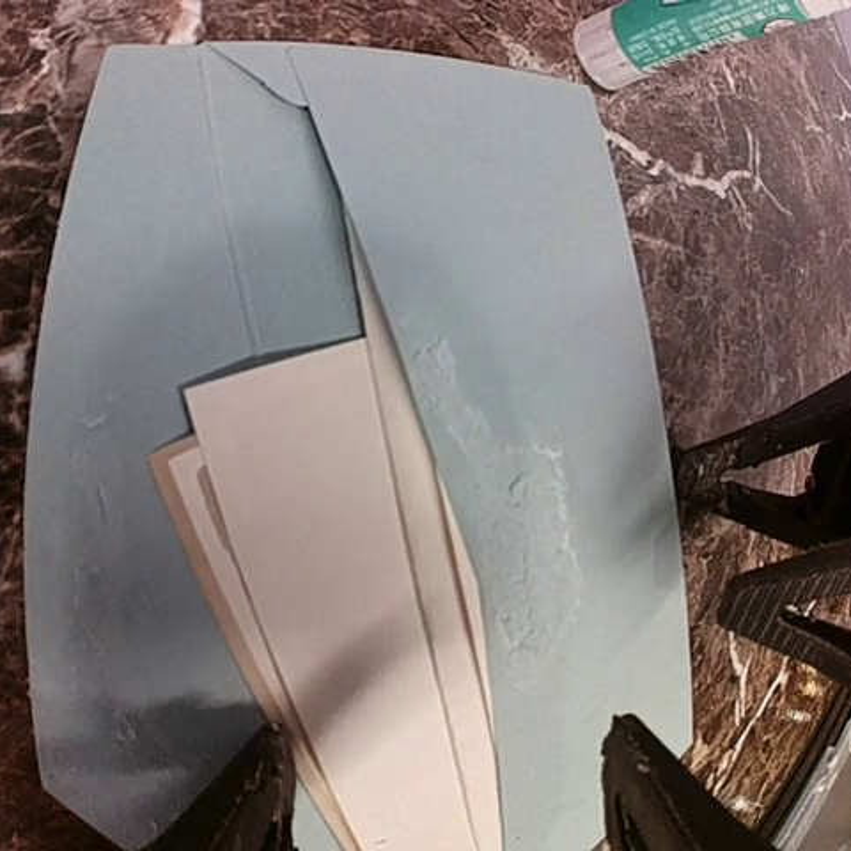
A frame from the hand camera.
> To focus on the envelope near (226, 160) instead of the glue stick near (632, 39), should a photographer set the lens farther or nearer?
nearer
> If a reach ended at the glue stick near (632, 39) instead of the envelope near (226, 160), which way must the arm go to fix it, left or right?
left
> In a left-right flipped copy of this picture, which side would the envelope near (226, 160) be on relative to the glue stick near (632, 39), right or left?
right
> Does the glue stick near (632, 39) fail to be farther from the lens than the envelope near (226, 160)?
no
